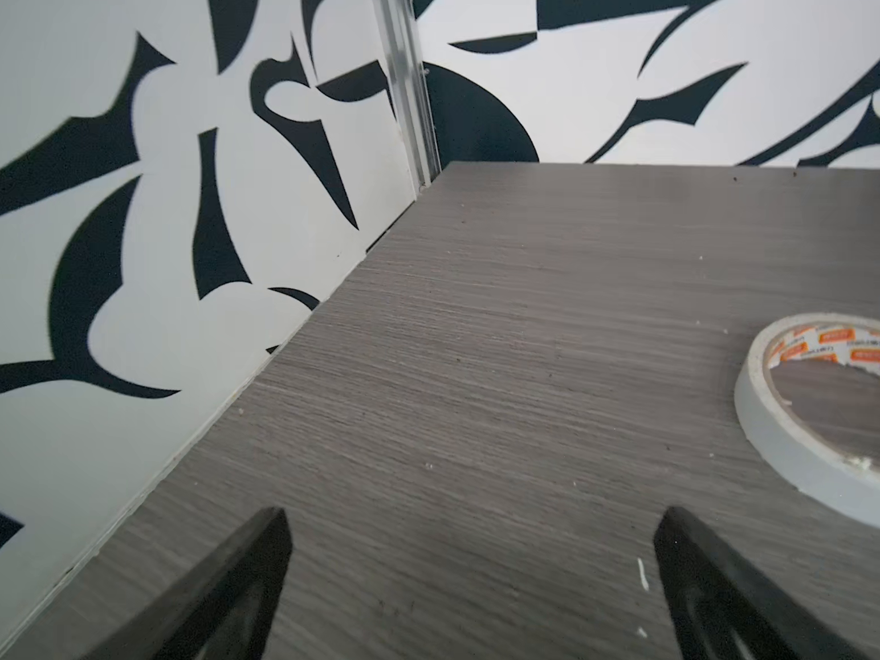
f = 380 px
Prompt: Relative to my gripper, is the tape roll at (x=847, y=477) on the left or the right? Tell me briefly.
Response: Right, judging by the image.

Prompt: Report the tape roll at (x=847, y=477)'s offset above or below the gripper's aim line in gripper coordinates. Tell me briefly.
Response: It's 3.1cm down in the gripper's frame.

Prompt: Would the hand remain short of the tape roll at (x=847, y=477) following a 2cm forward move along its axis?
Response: yes

